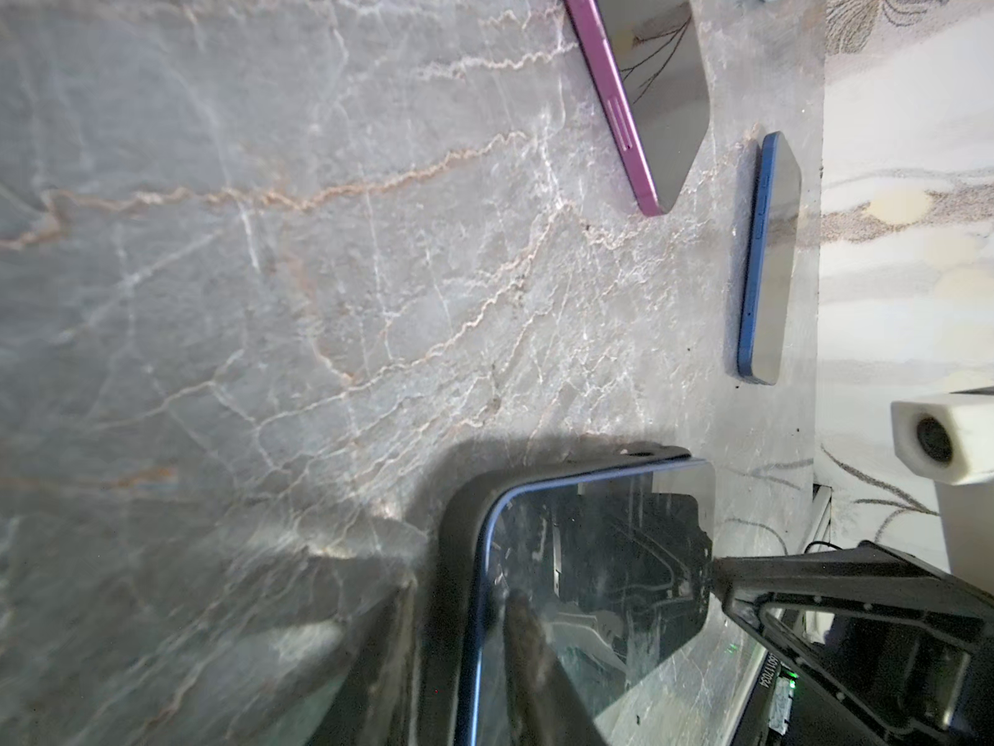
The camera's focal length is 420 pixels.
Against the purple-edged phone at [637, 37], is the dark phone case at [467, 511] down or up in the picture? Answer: down
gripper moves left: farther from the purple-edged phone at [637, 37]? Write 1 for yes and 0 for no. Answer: 1
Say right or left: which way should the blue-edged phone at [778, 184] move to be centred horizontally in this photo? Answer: left
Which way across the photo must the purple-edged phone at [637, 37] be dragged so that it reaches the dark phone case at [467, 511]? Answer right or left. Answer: left
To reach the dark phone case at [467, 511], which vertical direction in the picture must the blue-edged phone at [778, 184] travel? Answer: down
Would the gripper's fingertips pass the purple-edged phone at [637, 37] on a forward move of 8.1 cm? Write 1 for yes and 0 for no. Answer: 0
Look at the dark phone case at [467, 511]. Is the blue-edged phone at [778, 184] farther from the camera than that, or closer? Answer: farther
